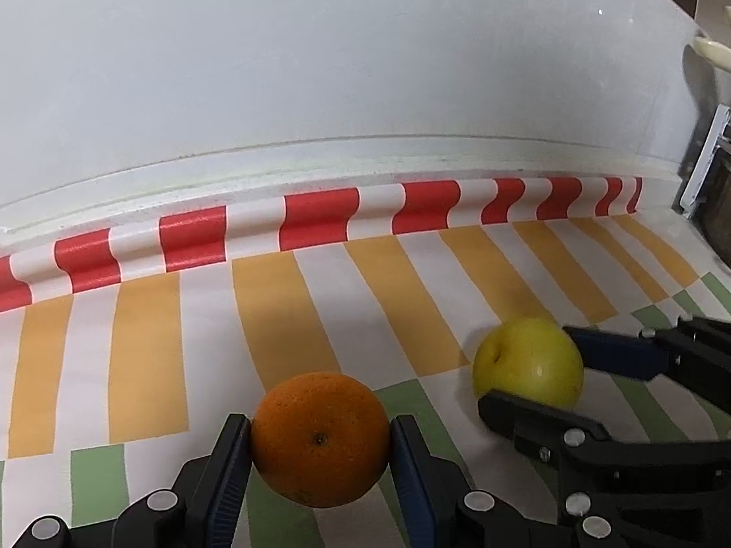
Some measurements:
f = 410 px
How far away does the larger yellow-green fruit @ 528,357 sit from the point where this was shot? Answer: 0.146 metres
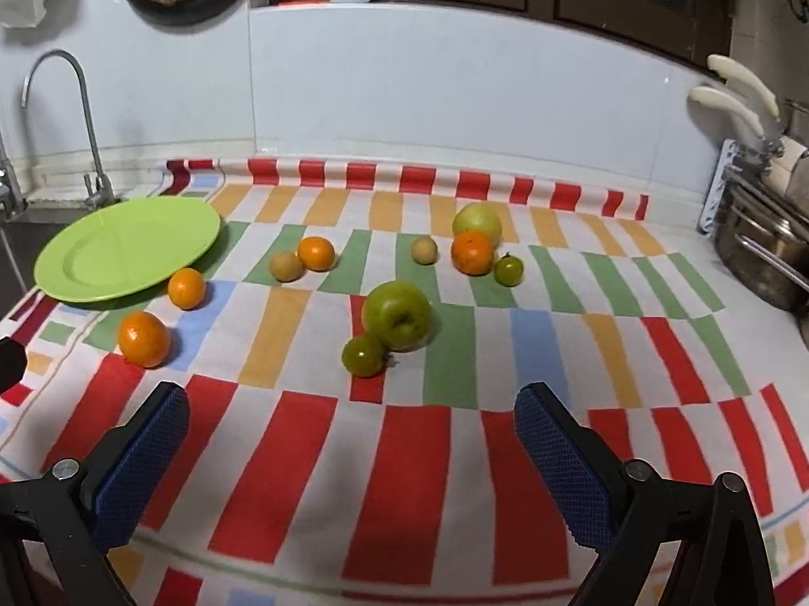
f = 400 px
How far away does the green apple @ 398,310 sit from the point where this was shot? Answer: 0.264 metres
